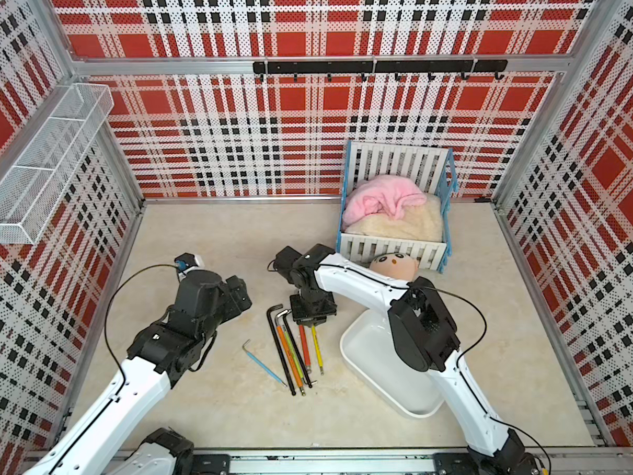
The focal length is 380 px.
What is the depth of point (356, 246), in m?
1.030
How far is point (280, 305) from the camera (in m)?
0.992
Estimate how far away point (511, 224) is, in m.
1.229
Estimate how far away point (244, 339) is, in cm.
93.7
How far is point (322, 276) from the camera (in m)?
0.707
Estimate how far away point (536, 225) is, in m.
1.102
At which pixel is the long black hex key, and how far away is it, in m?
(268, 313), 0.971 m
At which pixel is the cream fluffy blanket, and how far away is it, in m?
(423, 220), 1.063 m
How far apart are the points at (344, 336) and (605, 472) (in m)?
0.574
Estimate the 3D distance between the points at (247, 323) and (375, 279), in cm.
43.8
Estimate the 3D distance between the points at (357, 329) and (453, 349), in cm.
30.5
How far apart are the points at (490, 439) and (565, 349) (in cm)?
48.8
